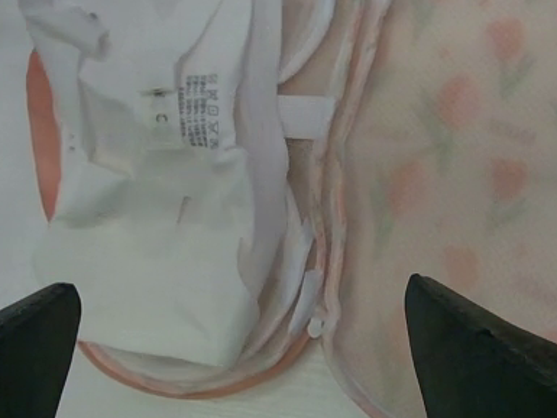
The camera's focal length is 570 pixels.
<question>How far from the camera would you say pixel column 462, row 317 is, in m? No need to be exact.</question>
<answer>0.11m</answer>
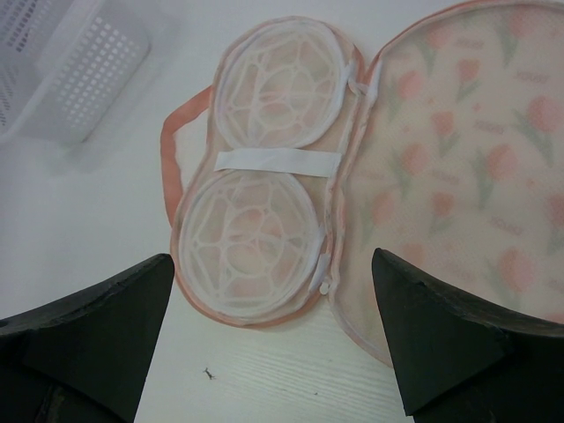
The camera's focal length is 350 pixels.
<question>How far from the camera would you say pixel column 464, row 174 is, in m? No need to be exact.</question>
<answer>0.27m</answer>
